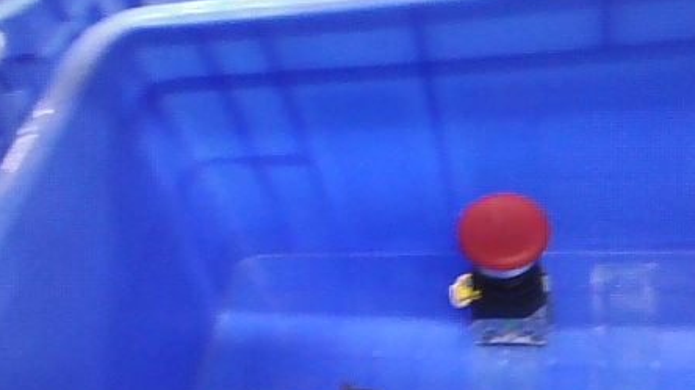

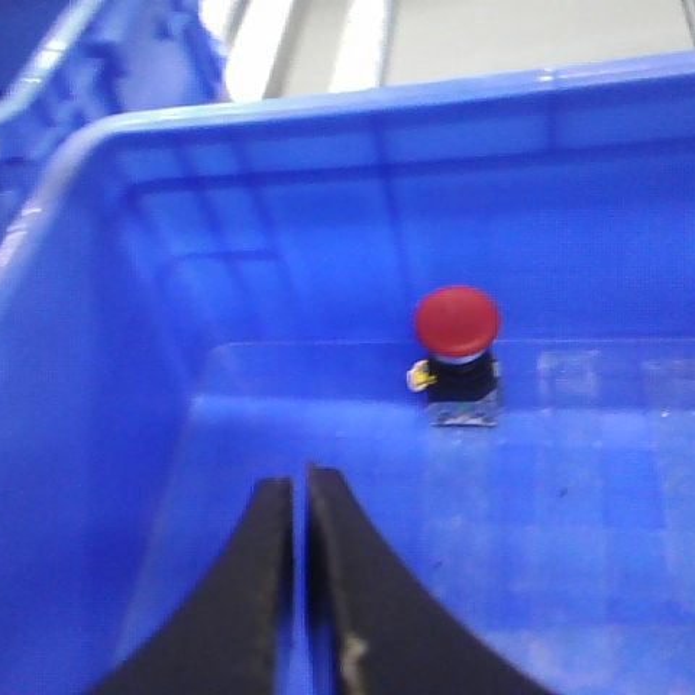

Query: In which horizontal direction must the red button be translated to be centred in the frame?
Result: left
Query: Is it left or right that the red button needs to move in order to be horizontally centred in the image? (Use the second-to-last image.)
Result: left
